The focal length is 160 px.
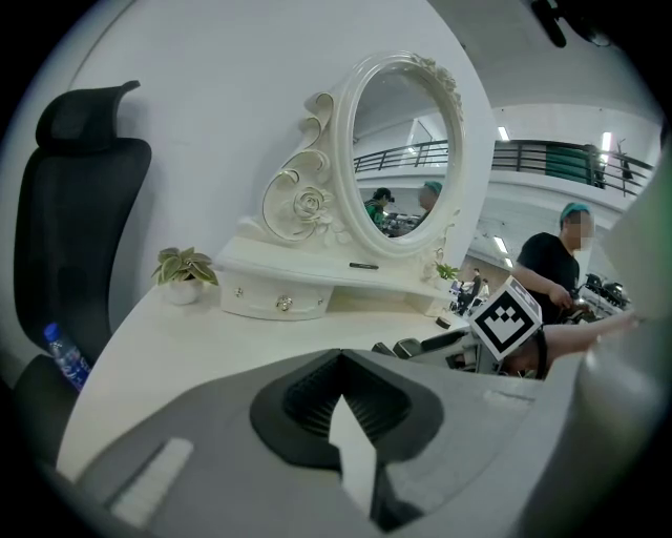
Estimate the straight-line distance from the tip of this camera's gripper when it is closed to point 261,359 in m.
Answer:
0.121

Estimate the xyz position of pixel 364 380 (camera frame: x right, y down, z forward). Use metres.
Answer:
(0.015, 0.062, 0.078)

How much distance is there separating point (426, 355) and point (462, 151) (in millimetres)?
703

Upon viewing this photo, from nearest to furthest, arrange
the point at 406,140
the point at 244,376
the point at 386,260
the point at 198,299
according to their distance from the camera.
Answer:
the point at 244,376 < the point at 198,299 < the point at 386,260 < the point at 406,140

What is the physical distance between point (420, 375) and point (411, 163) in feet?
16.956

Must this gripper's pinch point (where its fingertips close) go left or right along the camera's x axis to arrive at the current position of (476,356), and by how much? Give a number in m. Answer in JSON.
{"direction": "right", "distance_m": 0.164}

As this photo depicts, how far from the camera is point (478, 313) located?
147mm

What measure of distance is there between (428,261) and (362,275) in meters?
0.365

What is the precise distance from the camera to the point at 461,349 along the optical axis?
0.160 metres

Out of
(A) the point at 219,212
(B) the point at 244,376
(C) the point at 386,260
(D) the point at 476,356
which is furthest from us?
(C) the point at 386,260

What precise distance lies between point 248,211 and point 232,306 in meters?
0.225

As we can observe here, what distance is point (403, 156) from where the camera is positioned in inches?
151.72

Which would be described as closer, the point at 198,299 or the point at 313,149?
the point at 198,299

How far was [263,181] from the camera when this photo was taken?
31.2cm

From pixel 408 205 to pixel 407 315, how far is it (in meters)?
4.115

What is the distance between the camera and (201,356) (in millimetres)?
127

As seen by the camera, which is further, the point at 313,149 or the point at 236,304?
the point at 313,149

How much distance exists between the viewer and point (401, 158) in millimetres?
3905

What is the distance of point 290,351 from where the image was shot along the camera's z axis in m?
0.191

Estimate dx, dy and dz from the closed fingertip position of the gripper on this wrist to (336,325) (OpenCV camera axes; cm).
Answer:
(-1.0, 4.7, 17.5)

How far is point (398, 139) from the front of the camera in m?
3.841

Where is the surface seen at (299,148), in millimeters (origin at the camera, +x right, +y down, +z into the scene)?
(-72, -236, 256)

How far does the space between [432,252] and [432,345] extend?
0.397 metres

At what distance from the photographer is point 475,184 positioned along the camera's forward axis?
54.9 centimetres

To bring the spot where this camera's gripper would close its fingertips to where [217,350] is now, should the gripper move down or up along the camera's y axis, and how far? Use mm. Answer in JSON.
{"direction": "down", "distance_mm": 37}

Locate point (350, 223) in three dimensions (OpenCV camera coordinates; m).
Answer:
(0.029, -0.111, 0.355)

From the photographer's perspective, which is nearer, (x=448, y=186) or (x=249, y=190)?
(x=249, y=190)
